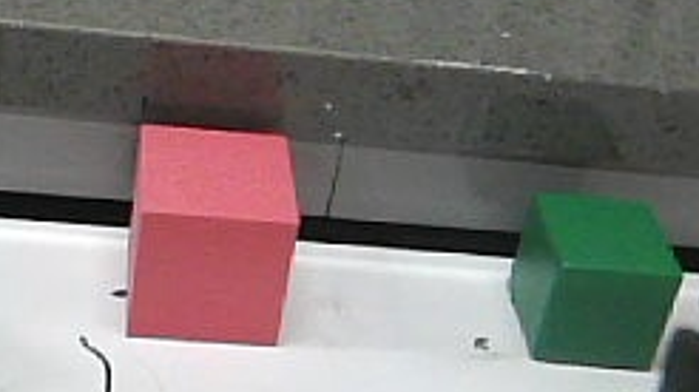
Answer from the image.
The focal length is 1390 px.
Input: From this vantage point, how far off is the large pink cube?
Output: The camera is 51.3 centimetres from the large pink cube.
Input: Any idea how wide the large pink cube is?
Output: The large pink cube: about 6.0 centimetres.
